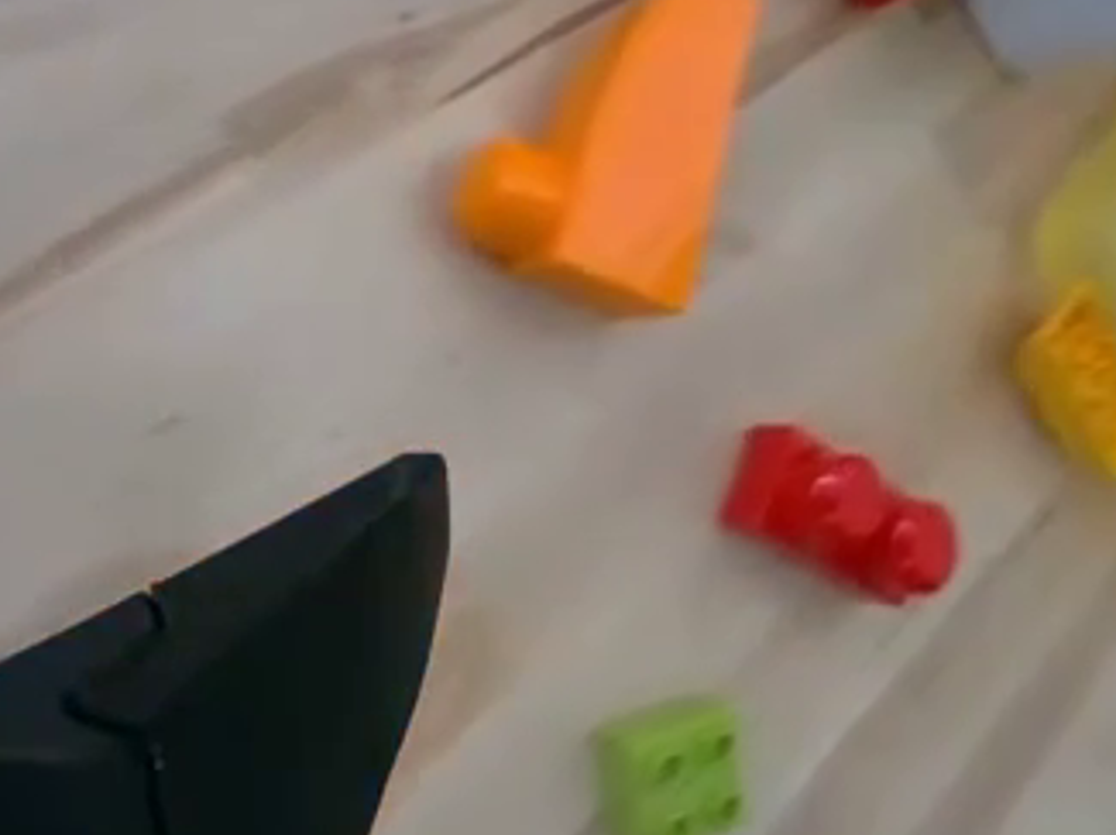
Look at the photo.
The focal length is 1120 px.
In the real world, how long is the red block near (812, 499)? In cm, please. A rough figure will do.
7 cm or so.

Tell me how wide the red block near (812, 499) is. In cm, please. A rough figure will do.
Just about 3 cm.

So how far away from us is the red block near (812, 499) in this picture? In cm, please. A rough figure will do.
Roughly 30 cm.

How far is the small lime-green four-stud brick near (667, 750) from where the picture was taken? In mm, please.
I'd say 280 mm.

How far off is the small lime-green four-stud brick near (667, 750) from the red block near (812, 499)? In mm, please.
Roughly 74 mm in a straight line.

